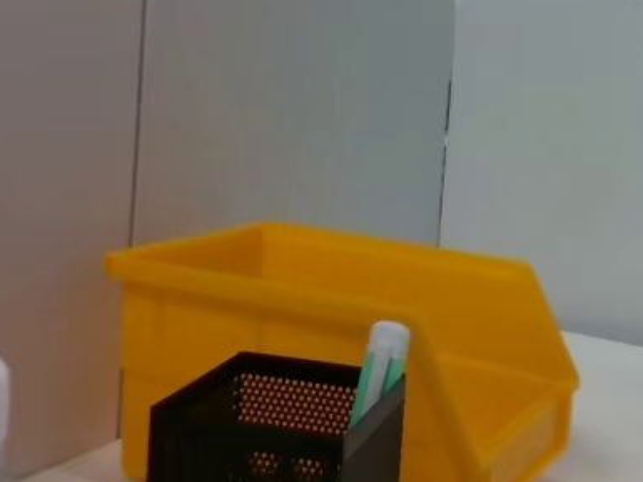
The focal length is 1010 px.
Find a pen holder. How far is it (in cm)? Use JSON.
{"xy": [259, 432], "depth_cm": 34.1}
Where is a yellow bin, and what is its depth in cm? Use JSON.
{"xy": [269, 287], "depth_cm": 48.6}
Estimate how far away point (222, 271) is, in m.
0.602
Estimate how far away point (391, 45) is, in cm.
84.3
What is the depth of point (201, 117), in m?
0.635
